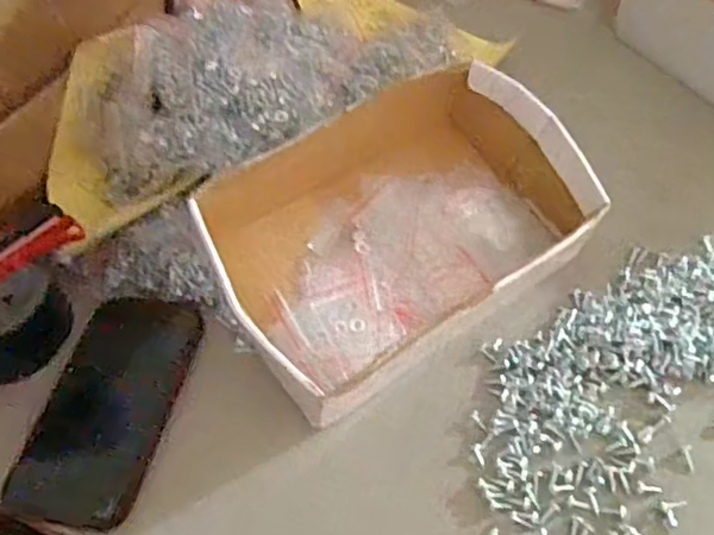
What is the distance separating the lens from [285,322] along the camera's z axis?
476mm

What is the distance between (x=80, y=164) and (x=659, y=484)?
0.487 meters

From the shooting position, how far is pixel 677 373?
0.444m

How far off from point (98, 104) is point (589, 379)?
0.430 metres

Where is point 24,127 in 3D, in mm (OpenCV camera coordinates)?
(-246, -103, 524)

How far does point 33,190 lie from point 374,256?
0.276 metres

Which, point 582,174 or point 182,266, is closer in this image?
point 582,174

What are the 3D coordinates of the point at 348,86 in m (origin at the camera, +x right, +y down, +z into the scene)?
(-0.008, -0.153, 0.598)

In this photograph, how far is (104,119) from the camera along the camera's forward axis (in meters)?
0.586

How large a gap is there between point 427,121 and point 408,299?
5.70 inches

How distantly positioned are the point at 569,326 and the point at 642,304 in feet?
0.174

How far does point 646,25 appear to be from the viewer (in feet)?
2.165

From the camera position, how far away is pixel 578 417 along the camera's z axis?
1.418 feet

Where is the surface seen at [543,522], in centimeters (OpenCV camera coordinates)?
(10.4, 14.2, 39.5)

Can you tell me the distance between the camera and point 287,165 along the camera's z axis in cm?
48.9

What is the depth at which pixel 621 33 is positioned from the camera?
683 millimetres

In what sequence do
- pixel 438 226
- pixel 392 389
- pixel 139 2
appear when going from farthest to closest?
pixel 139 2, pixel 438 226, pixel 392 389

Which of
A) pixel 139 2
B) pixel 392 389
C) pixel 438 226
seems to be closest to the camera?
pixel 392 389

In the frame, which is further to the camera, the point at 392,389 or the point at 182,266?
the point at 182,266

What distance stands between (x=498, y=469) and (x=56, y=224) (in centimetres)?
35.3

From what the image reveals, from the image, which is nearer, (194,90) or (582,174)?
(582,174)

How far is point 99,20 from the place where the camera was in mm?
543

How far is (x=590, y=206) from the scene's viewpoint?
473 mm
